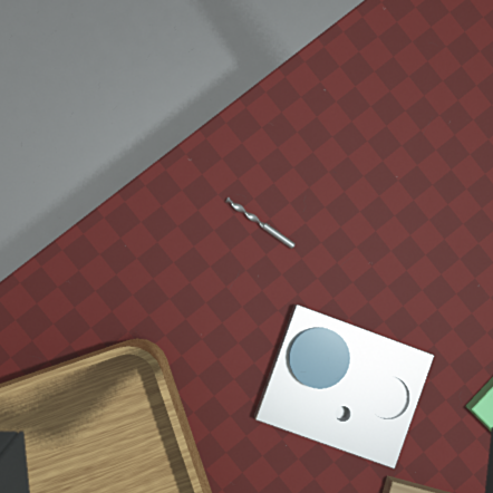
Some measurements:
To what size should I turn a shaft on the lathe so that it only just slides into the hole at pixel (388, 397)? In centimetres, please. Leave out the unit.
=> 3.0
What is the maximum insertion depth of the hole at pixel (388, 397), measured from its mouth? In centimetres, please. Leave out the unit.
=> 0.4
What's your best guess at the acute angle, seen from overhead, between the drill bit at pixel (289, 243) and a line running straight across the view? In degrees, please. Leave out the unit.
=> 35
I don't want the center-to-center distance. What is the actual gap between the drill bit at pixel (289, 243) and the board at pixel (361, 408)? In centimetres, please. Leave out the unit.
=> 3.8
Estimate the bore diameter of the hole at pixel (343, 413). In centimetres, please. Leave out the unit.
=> 1.1
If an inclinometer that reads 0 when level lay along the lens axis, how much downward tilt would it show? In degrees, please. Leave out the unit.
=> 85
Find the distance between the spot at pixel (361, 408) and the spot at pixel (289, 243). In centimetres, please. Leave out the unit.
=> 12.2
